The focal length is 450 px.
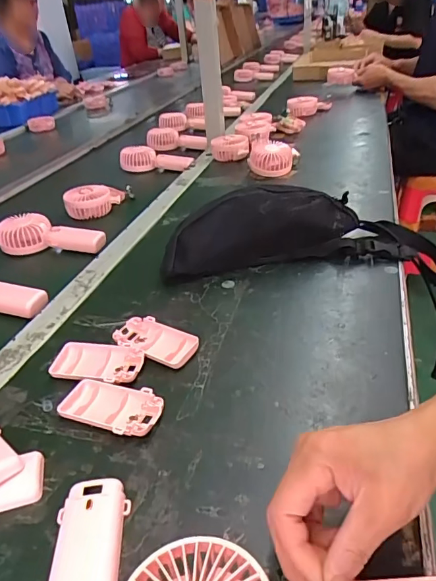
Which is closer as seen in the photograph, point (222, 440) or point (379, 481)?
point (379, 481)

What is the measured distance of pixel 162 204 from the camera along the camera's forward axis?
81.4 cm

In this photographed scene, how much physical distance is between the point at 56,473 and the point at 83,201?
0.549 m

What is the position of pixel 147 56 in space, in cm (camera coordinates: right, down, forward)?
(-37.5, -124.9, 239.5)

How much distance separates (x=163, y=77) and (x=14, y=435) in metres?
1.936

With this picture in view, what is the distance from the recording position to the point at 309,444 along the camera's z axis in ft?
0.854

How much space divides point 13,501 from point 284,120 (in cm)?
102.0

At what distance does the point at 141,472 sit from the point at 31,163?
1.367 m

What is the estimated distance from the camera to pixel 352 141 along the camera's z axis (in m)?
1.039

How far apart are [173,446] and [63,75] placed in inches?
76.13

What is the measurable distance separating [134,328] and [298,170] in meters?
0.537

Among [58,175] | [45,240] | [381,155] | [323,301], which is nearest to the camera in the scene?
[323,301]

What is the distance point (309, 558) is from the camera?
242 mm

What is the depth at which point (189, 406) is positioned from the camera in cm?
41.5

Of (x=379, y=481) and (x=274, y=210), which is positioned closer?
(x=379, y=481)

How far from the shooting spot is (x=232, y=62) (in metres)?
2.287

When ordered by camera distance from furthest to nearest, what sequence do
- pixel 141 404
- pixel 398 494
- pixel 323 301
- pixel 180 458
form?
pixel 323 301 > pixel 141 404 > pixel 180 458 > pixel 398 494

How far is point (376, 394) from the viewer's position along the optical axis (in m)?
0.405

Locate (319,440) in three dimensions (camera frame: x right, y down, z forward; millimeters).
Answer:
(59, 87, 260)

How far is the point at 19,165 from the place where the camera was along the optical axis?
1.484 m

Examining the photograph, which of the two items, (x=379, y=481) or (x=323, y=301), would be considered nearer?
(x=379, y=481)

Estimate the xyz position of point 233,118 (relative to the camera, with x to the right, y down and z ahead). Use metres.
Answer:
(0.047, -0.524, 1.361)

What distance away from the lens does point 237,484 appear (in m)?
0.346
